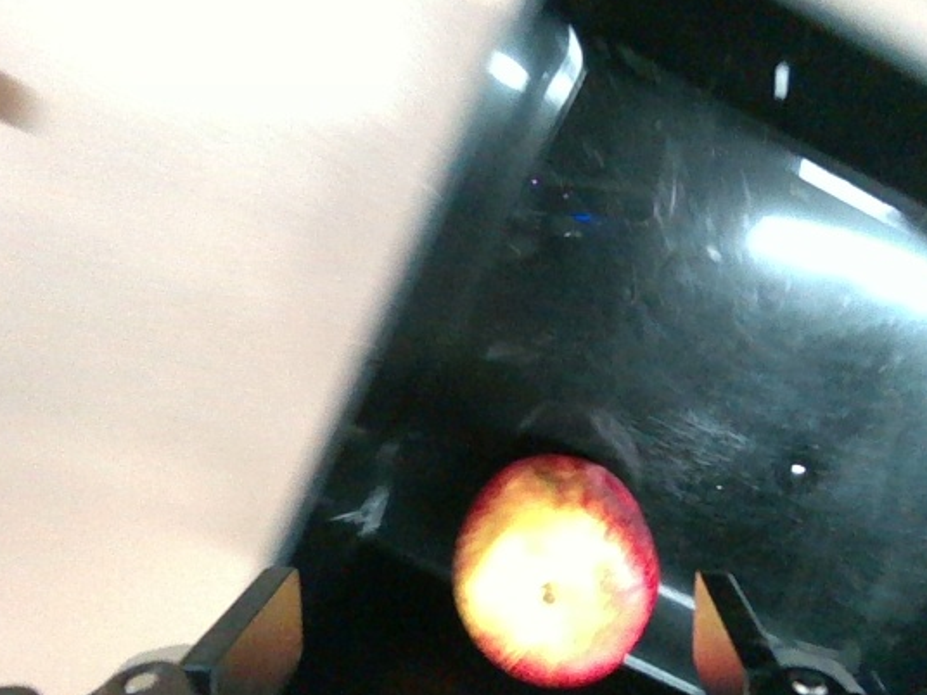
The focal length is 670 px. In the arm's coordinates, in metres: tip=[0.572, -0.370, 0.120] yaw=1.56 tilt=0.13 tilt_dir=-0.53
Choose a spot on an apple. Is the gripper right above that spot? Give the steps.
Apple: pixel (556, 567)
Where the gripper would land: (526, 480)
Offset right in the image ~ 0.011 m
Offset up in the image ~ -0.024 m
Image right, in the arm's axes = (cos(yaw), sin(yaw)) = (cos(1.56), sin(1.56)) = (0.011, 1.000)
Image up, in the arm's axes = (-sin(yaw), cos(yaw)) = (-1.000, 0.011)
Move = offset right * image right + offset up * image up = 0.011 * (0.011, 1.000) + (-0.024) * (-1.000, 0.011) = (0.024, 0.011) m
New position = tip + move = (0.572, -0.370) + (0.024, 0.011) = (0.596, -0.359) m
Distance to move = sqrt(0.024**2 + 0.011**2) = 0.026 m
Lined up (within 0.02 m)? 0.026 >= 0.02, so no
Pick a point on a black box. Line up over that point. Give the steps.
Black box: pixel (810, 382)
Where the gripper would land: (526, 480)
Offset right in the image ~ 0.112 m
Offset up in the image ~ 0.028 m
Image right, in the arm's axes = (cos(yaw), sin(yaw)) = (cos(1.56), sin(1.56)) = (0.011, 1.000)
Image up, in the arm's axes = (-sin(yaw), cos(yaw)) = (-1.000, 0.011)
Move = offset right * image right + offset up * image up = 0.112 * (0.011, 1.000) + 0.028 * (-1.000, 0.011) = (-0.027, 0.112) m
New position = tip + move = (0.572, -0.370) + (-0.027, 0.112) = (0.545, -0.258) m
Distance to move = sqrt((-0.027)**2 + 0.112**2) = 0.115 m
Lined up before moving (within 0.02 m)? 0.115 >= 0.02, so no
